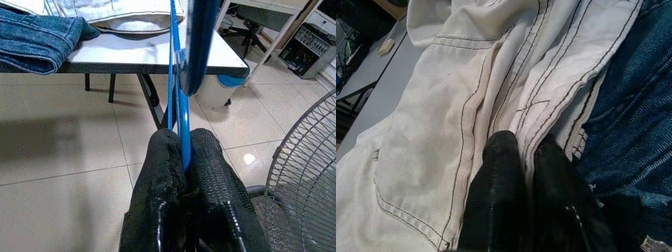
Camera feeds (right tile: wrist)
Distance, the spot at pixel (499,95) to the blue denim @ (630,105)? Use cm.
approximately 6.8 cm
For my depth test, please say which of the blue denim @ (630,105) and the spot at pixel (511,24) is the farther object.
the spot at pixel (511,24)
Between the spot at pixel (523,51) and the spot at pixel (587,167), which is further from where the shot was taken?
the spot at pixel (523,51)
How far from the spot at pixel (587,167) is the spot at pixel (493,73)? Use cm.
approximately 7.5 cm
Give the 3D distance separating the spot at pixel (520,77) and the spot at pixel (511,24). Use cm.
approximately 4.4 cm
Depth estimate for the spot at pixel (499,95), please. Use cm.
approximately 12.7 cm
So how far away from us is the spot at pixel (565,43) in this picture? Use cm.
approximately 11.5 cm
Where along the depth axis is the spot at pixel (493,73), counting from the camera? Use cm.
approximately 12.9 cm
